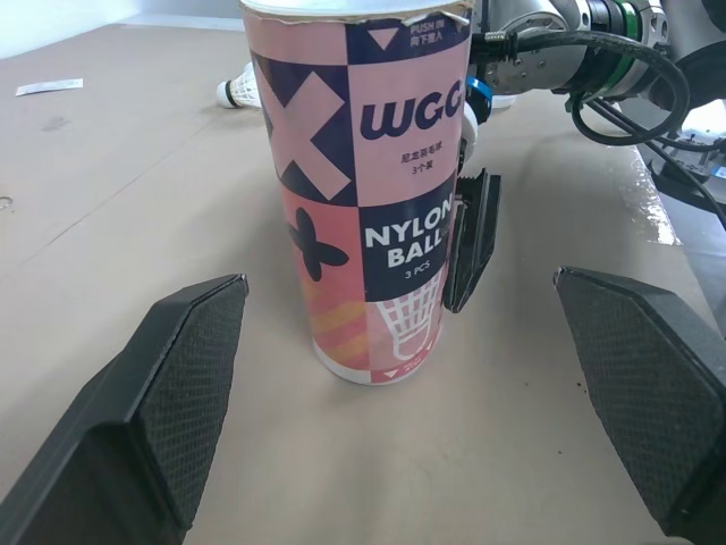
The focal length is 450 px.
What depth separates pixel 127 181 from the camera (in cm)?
33.3

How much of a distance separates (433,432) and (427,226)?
0.266ft

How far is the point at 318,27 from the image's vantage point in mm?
99

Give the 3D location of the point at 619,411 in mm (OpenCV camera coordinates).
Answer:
(45, 25, 78)

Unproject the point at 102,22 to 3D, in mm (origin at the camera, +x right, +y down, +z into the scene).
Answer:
(-423, -401, 718)

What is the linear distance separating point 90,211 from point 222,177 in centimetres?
9.2

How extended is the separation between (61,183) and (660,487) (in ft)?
1.293

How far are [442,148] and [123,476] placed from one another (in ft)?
0.353

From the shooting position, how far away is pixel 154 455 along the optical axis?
60 millimetres

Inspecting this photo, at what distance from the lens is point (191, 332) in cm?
7.2

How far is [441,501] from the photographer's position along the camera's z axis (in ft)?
0.495

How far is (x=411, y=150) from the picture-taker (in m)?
0.121

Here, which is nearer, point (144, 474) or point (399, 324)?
point (144, 474)

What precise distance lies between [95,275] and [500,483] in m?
0.229

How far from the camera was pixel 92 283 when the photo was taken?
24.3 cm

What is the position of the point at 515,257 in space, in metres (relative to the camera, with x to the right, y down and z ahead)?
(0.086, -0.007, 0.253)

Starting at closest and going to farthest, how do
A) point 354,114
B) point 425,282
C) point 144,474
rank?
point 144,474, point 354,114, point 425,282

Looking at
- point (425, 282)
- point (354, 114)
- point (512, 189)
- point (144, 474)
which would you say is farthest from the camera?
point (512, 189)

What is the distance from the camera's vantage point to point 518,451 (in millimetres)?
163

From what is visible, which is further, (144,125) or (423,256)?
(144,125)

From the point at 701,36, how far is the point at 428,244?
26.4 cm

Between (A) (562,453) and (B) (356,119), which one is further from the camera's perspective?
(A) (562,453)

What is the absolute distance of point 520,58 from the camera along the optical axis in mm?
274
